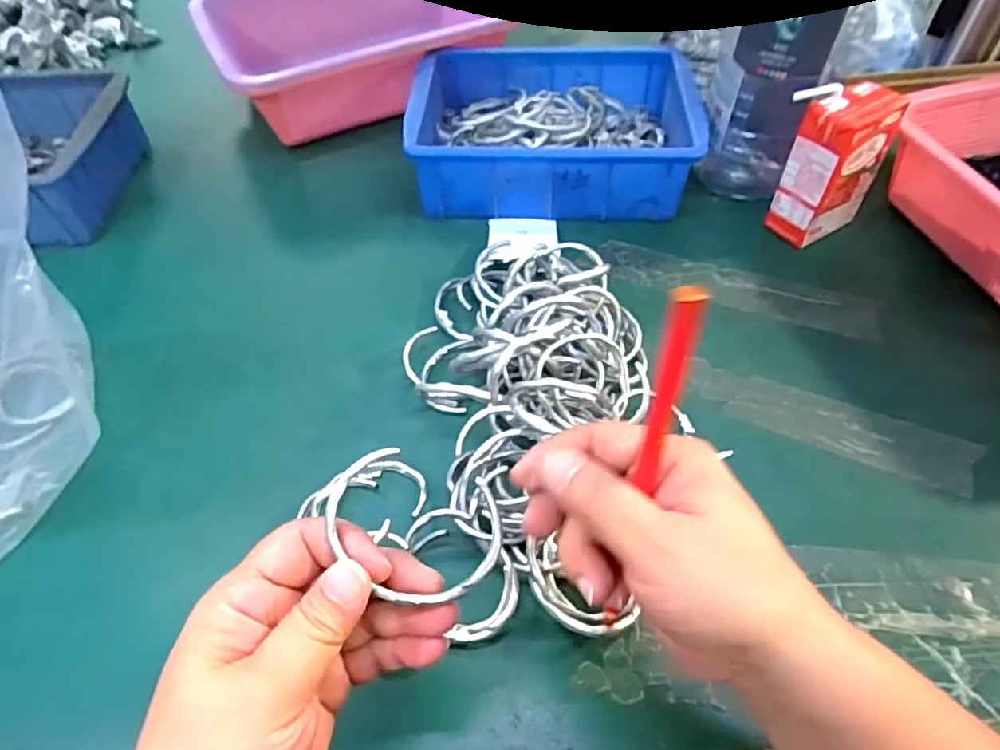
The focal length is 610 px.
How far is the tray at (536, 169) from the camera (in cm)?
54.7
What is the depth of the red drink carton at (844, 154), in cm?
47.3
